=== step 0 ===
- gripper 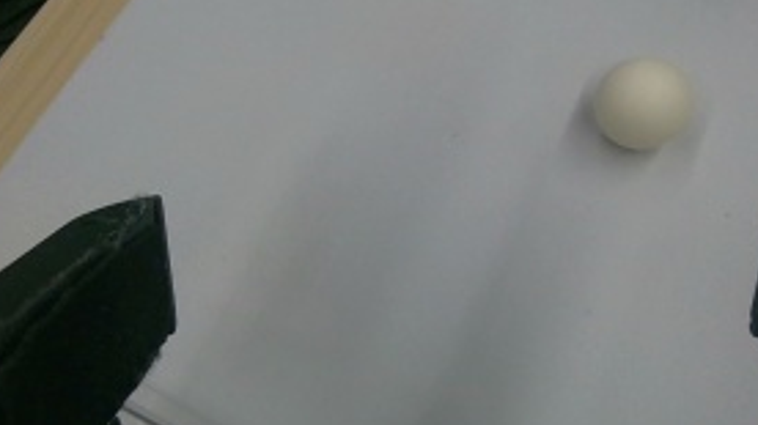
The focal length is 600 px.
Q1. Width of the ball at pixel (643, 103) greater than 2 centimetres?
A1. yes

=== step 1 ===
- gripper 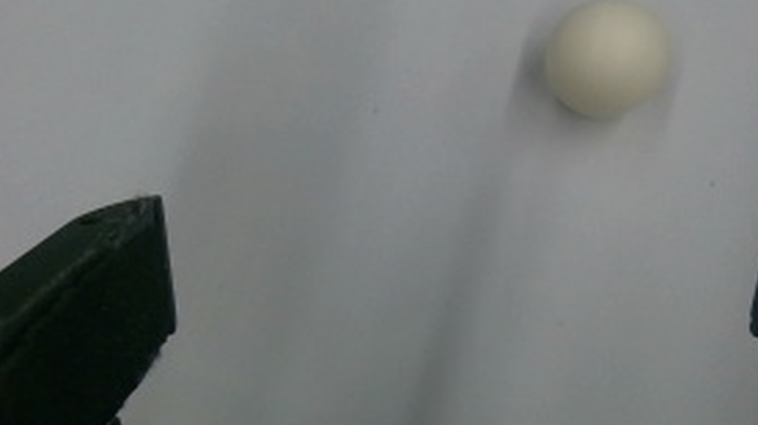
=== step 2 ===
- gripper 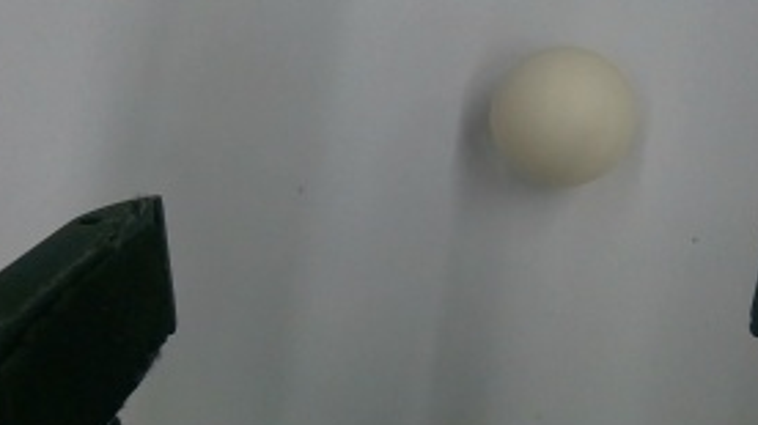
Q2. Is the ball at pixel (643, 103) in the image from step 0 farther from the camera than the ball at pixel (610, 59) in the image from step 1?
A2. yes

